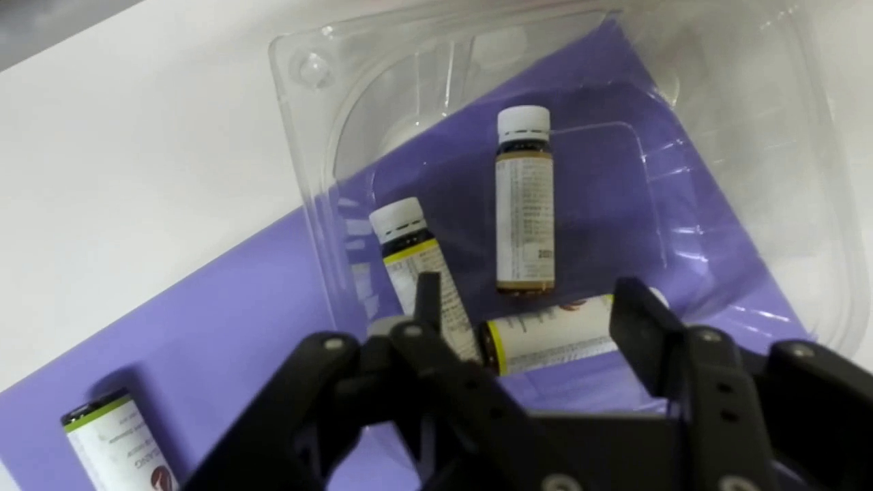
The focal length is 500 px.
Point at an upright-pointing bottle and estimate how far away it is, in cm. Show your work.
Pixel: (525, 219)
Endpoints: (523, 106), (525, 293)
Apparent size = √((525 - 523)² + (293 - 106)²) = 187 px
True size ≈ 7.9 cm
Distance = focal length × true size / apparent size = 500 × 7.9 / 187 = 21.1 cm
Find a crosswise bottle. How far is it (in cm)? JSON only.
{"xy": [556, 333], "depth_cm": 20.3}
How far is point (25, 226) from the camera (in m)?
0.211
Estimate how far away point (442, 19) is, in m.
0.226
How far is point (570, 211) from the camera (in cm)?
23.0
